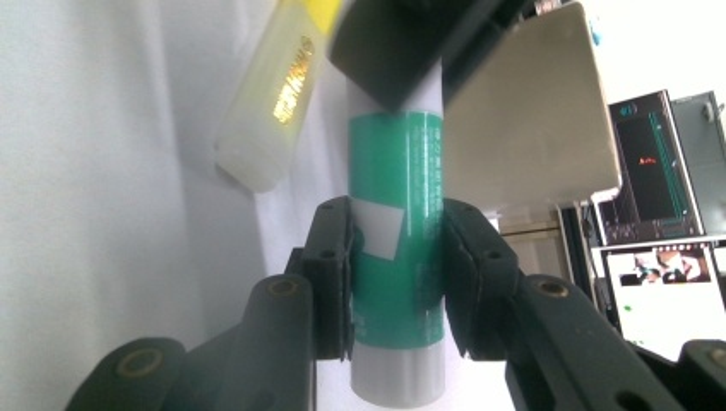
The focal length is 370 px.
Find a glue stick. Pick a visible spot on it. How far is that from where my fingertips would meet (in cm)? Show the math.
Where the fingertips would meet: at (391, 233), depth ≈ 11.2 cm
Glue stick: at (394, 142), depth ≈ 7.8 cm
Forward = object depth − fingertip depth = 7.8 − 11.2 = -3.4 cm
Right of the fingertips ≈ -0.2 cm
Down from the fingertips ≈ -2.1 cm
Distance = √(forward² + right² + down²) = √((-3.4)² + (-0.2)² + (-2.1)²) = 4.0 cm
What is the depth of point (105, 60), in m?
0.09
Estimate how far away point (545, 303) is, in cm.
6.4
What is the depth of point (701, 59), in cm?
220.9
